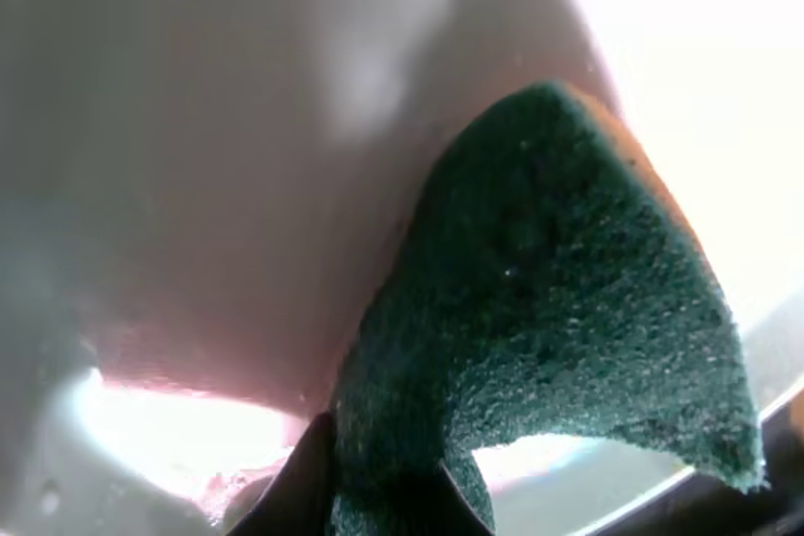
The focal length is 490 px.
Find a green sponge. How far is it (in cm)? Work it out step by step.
Pixel: (624, 371)
Opposite edges: (360, 329), (712, 275)
Span in pixels = sqrt((712 - 360)^2 + (329 - 275)^2) = 356 px
Physical span ≈ 7.9 cm
Distance = focal length * physical span / span in pixels = 490 * 7.9 / 356 = 10.9 cm
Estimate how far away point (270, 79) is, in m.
0.081
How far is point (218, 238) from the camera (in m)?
0.092
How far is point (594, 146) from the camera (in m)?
0.093
